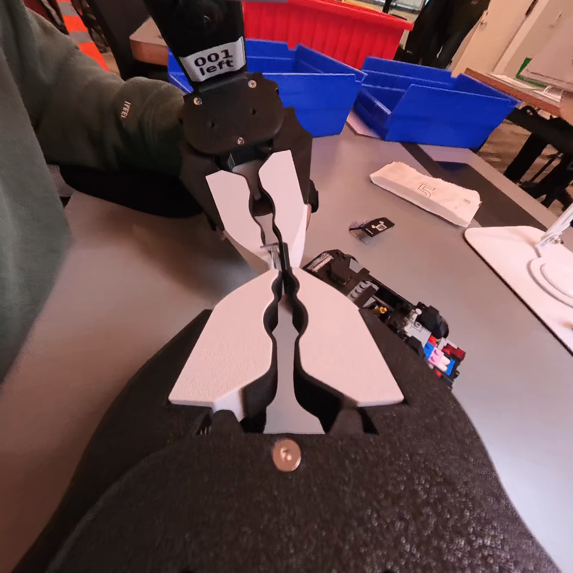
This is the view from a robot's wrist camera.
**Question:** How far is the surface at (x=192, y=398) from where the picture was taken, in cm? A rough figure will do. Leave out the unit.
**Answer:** 6

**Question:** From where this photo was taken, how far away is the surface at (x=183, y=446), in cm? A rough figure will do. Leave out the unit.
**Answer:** 5

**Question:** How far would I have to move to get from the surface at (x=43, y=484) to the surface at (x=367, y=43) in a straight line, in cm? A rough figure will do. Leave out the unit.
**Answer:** 93

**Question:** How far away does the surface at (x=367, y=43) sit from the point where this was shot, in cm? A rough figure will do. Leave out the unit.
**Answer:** 61

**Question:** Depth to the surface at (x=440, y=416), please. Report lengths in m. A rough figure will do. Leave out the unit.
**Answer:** 0.06

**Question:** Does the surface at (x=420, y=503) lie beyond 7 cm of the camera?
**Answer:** no

